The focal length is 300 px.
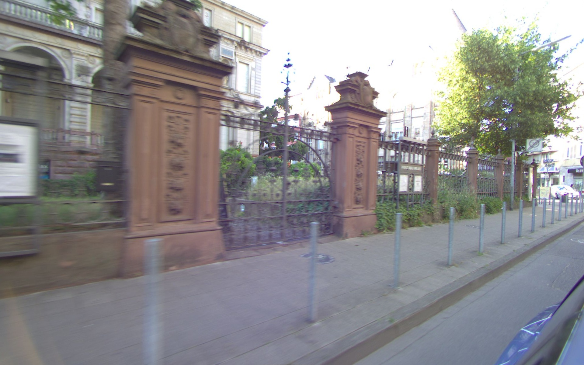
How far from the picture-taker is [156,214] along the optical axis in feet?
13.4

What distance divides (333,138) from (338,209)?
1.49 metres

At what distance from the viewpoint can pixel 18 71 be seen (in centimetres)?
325

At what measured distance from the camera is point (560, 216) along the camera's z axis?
482 inches

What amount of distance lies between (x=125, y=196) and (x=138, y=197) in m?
0.22

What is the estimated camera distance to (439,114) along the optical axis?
53.6ft

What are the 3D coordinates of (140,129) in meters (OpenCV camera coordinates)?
(-1.89, -0.61, 3.85)

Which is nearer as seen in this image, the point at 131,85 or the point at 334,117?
the point at 131,85

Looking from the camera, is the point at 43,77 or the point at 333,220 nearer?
the point at 43,77

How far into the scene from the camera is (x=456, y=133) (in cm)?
1687

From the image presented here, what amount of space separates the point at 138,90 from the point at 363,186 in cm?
499

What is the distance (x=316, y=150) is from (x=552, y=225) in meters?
9.09

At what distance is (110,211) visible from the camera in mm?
4596

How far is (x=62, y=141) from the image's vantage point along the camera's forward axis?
3.44 m

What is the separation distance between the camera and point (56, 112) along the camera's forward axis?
3414mm

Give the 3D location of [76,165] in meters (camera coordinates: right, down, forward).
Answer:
(-2.47, -0.16, 3.53)

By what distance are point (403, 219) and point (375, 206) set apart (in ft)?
4.38

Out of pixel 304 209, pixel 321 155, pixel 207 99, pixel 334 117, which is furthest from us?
pixel 304 209

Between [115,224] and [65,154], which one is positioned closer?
[65,154]

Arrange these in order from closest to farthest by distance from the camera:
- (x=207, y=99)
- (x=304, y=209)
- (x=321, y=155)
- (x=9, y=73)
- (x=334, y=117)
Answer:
(x=9, y=73), (x=207, y=99), (x=321, y=155), (x=334, y=117), (x=304, y=209)

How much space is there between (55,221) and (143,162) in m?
1.29

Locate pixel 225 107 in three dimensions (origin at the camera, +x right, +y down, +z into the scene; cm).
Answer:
(-98, -108, 472)

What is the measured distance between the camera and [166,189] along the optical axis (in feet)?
13.7
